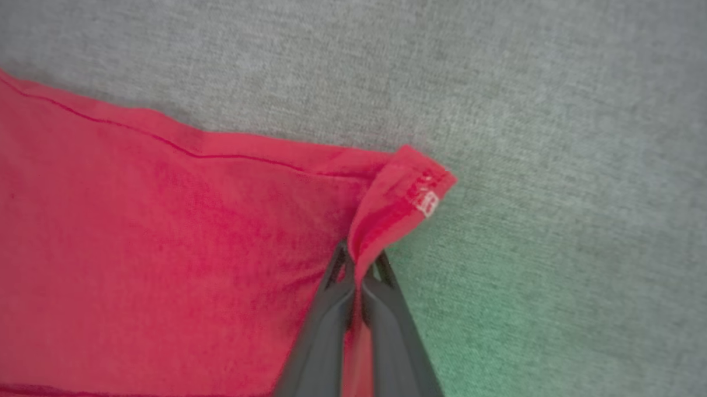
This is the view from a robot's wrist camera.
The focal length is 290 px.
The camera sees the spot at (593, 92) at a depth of 3.9 inches.
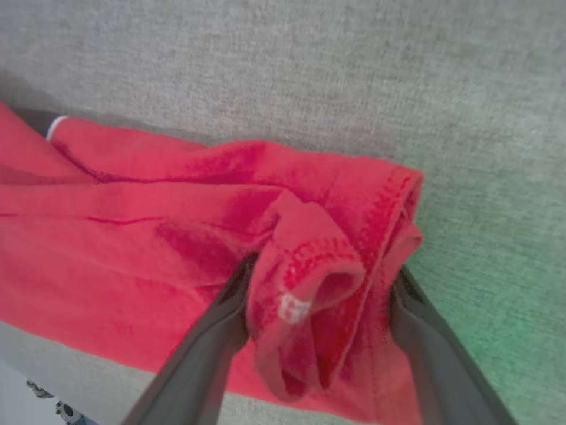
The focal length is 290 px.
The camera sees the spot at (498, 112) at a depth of 2.9 inches.
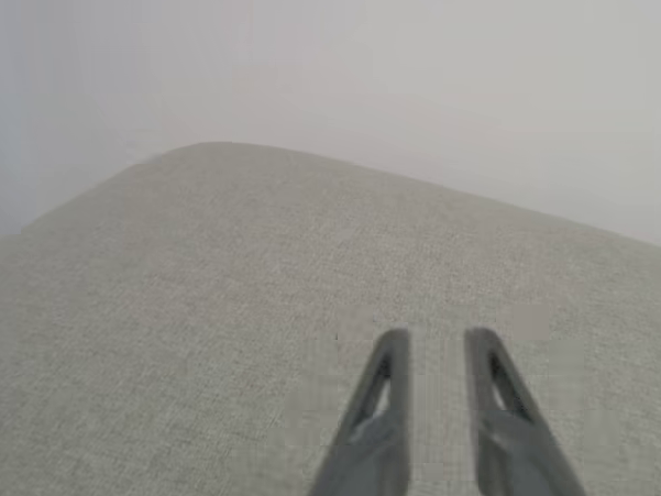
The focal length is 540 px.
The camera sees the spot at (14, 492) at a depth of 8.1 inches.
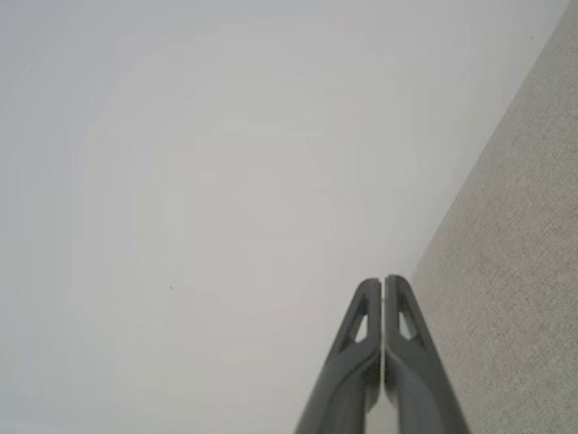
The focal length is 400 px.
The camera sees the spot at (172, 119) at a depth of 22.0 inches.
